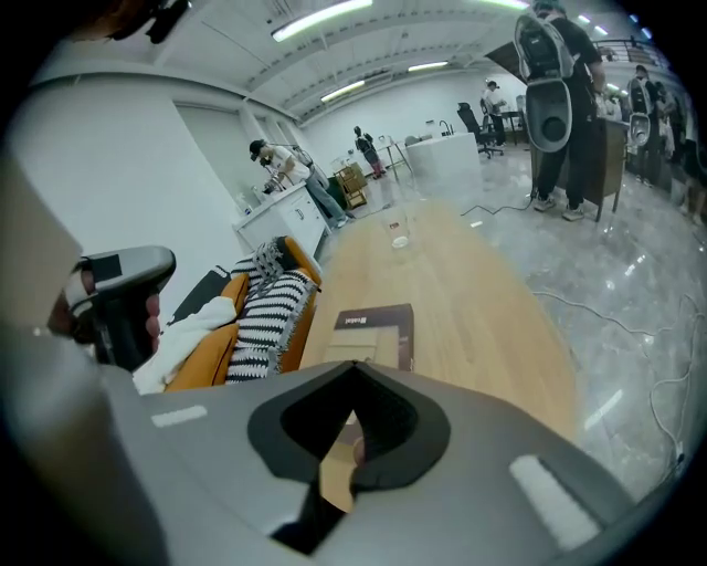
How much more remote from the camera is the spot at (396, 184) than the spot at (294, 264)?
1.84 m
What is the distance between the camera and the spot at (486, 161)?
1.98 m
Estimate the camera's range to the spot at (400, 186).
2.58 m
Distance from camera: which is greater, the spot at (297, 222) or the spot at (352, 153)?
the spot at (352, 153)
